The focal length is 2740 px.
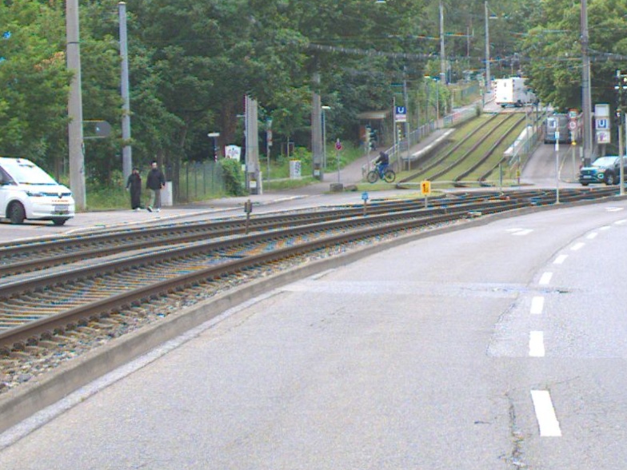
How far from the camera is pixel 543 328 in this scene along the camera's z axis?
983 inches

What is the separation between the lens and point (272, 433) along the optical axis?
1536 cm

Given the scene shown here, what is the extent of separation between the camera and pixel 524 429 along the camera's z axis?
15948 mm

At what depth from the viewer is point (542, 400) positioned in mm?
17877

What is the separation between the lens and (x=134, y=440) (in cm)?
1493

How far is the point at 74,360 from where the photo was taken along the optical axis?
19.7m

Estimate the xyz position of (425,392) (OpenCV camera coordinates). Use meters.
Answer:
(0.74, 1.04, 18.18)

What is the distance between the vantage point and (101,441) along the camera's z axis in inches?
582

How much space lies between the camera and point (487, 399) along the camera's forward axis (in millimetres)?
17853

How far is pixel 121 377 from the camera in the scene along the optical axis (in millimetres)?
18661

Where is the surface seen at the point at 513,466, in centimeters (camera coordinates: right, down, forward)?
(102, 117, 1399)
